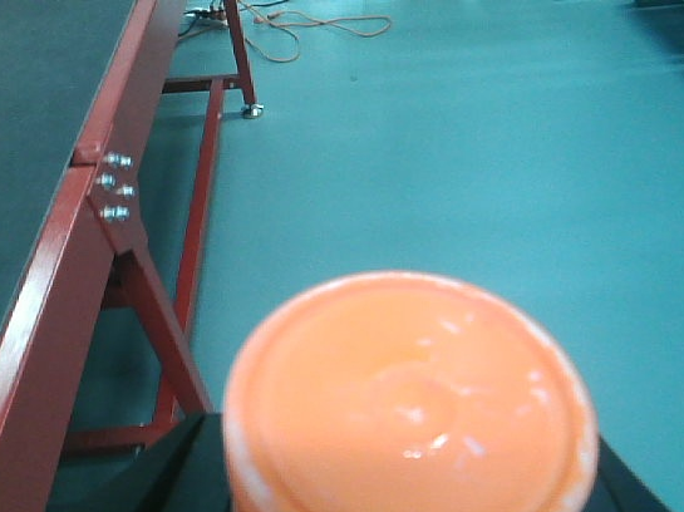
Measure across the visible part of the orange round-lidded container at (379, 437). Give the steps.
Real span ~ 5.1 cm
Endpoints: (224, 437), (598, 437)
Span in pixels = 598 - 224 = 374 px
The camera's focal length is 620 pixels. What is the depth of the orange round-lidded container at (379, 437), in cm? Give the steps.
Depth = focal length * real span / span in pixels = 620 * 5.1 / 374 = 8.5 cm
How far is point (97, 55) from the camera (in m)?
0.911
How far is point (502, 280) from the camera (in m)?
1.561
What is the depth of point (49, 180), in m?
0.703
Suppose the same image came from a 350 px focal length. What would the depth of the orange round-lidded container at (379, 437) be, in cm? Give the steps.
Depth = focal length * real span / span in pixels = 350 * 5.1 / 374 = 4.8 cm
